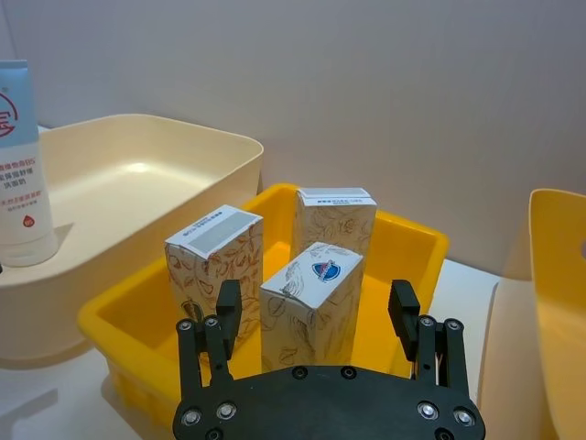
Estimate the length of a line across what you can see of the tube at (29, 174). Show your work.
Actual size ≈ 17.3 cm
Edge pixels: (29, 72), (29, 265)
Size in pixels = 265 − 72 = 193 px
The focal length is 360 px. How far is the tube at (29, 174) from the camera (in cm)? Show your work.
Distance from the camera = focal length × actual size ÷ size in pixels = 360 × 17.3 ÷ 193 = 32.3 cm
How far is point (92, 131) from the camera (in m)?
0.487
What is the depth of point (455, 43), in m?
0.333
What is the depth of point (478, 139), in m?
0.359
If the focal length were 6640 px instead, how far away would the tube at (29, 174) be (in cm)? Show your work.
Distance from the camera = focal length × actual size ÷ size in pixels = 6640 × 17.3 ÷ 193 = 595.2 cm
